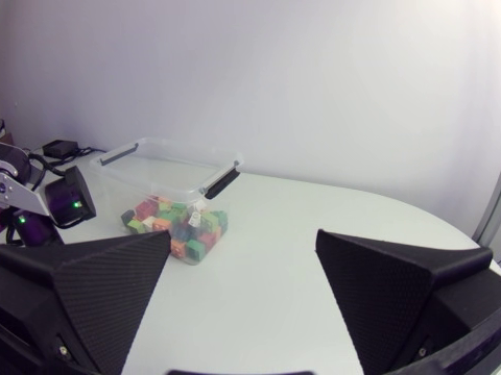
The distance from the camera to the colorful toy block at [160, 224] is 0.40 m.
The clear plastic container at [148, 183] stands 0.18 m high.
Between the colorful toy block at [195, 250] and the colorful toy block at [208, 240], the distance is 0.04 m.
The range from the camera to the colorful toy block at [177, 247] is 0.41 m.
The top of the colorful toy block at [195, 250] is 0.06 m above the table.
